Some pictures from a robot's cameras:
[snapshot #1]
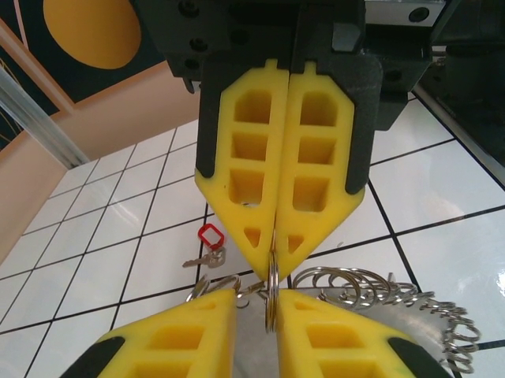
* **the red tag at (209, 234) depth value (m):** 0.372
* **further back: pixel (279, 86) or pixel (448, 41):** pixel (448, 41)
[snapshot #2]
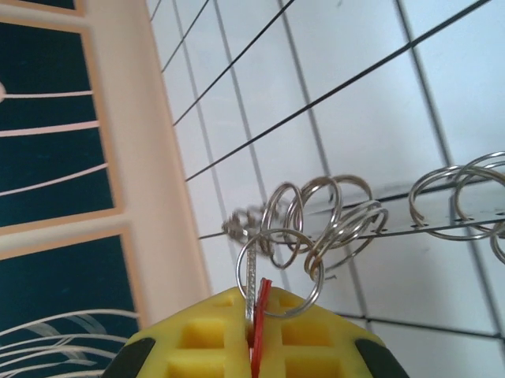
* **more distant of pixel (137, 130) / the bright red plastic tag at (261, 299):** pixel (137, 130)
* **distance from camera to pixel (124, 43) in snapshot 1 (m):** 0.619
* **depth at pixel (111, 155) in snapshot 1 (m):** 0.679
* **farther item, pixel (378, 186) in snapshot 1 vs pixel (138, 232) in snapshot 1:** pixel (138, 232) in snapshot 1
